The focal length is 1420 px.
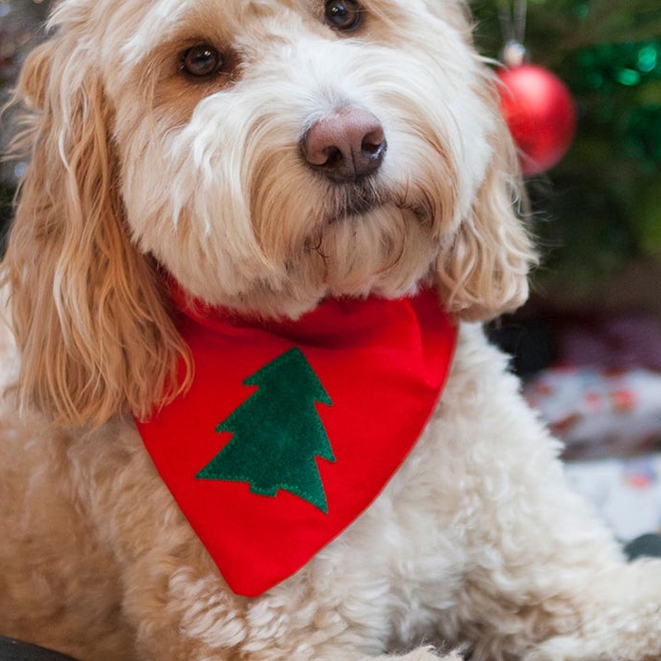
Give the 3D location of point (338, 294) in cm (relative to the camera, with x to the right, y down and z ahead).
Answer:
(1, -4, 165)

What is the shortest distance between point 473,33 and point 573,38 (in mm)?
621

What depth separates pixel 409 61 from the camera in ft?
5.29

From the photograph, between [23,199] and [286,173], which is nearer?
[286,173]

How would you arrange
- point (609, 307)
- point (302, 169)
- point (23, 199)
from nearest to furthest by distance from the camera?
point (302, 169) < point (23, 199) < point (609, 307)

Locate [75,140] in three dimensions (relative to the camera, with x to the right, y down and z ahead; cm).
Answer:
(-31, -23, 171)

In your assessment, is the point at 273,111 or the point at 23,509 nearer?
the point at 273,111

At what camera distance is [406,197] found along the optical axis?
154 cm

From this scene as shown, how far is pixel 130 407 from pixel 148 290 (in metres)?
0.15

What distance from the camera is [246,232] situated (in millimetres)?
1508

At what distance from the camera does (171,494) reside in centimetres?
169

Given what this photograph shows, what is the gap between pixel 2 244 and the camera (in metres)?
2.58

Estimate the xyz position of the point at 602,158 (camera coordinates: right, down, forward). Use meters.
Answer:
(0.54, -0.34, 2.82)

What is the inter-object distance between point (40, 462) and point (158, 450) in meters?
0.23

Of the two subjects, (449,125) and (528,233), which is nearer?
(449,125)

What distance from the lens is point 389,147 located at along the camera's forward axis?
151cm

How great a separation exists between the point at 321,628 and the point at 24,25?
48.7 inches

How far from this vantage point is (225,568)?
163 cm

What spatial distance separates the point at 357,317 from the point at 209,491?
10.8 inches

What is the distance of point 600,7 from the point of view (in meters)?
2.42

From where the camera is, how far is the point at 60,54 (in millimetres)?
1751

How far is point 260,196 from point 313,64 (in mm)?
174

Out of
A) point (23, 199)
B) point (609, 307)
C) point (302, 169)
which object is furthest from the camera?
point (609, 307)
